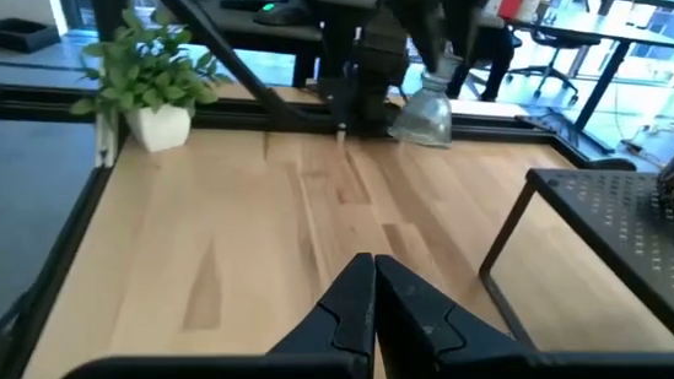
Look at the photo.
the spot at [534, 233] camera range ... 50.9 cm
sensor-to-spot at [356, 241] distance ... 44.6 cm
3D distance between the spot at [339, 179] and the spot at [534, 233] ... 26.5 cm
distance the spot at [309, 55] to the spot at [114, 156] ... 54.5 cm
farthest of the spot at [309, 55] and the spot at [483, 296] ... The spot at [309, 55]
